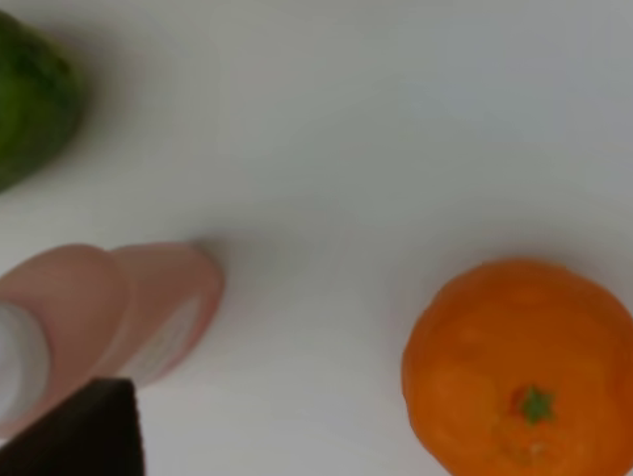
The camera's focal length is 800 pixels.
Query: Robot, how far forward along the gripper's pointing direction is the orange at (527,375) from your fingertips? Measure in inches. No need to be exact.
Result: Roughly 3 inches.
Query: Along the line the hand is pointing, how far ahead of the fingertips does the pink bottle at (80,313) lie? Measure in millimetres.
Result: 74 millimetres in the pointing direction.
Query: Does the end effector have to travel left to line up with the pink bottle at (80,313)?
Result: Yes.
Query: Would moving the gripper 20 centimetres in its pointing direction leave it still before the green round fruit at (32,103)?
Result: No.
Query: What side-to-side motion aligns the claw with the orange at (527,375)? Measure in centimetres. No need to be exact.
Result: From here, 3 centimetres to the right.
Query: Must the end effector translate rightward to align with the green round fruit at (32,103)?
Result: No.
